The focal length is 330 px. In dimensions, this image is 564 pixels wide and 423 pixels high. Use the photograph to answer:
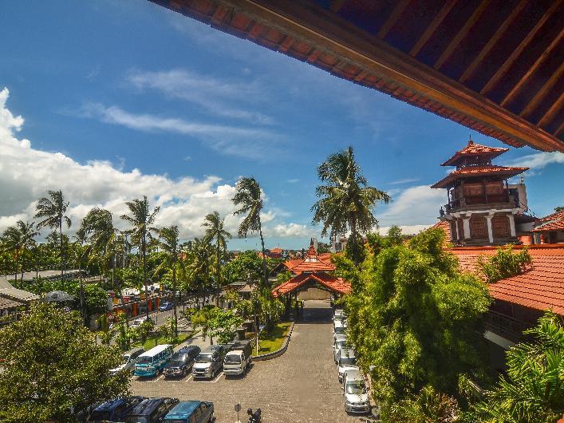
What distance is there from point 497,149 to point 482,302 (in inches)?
968

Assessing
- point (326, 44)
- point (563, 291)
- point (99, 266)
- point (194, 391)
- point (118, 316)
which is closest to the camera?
point (326, 44)

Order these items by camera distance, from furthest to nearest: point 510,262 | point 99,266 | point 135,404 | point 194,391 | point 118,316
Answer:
point 99,266 > point 118,316 > point 194,391 > point 135,404 > point 510,262

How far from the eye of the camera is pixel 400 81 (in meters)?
2.77

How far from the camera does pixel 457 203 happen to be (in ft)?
94.7

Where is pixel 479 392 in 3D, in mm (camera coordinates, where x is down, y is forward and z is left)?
(4820, 8983, -5245)

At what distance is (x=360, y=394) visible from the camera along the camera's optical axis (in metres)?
14.9

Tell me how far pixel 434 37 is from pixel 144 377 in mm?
23330

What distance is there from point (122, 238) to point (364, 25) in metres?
39.9

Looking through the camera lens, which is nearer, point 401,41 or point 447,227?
point 401,41

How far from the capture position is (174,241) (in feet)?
105

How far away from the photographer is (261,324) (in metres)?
30.6

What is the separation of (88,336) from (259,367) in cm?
1186

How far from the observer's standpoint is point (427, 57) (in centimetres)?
276

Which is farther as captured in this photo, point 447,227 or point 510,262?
point 447,227

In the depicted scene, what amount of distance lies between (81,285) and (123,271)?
27.6 m

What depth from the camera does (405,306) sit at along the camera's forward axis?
10.1 meters

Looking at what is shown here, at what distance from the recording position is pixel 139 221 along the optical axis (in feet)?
103

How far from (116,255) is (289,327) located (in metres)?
34.5

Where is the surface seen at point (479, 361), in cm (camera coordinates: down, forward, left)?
(409, 920, -537)

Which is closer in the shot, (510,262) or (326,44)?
(326,44)

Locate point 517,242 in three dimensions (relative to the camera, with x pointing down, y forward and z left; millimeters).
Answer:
(2447, 26820, -18652)

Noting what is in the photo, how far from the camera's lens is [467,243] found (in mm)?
28279
